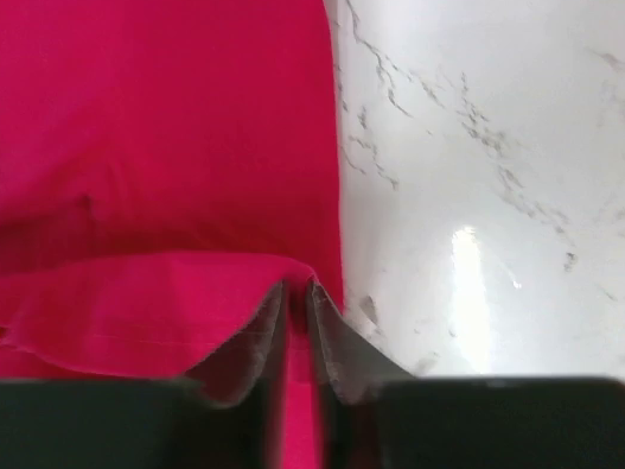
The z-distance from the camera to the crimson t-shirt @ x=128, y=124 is 22.5 cm.
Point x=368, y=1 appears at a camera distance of 20.6 cm.
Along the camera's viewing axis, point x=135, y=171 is 22.7 cm out.
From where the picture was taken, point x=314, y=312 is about 12.0 cm away.
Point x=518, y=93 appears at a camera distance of 20.3 cm.
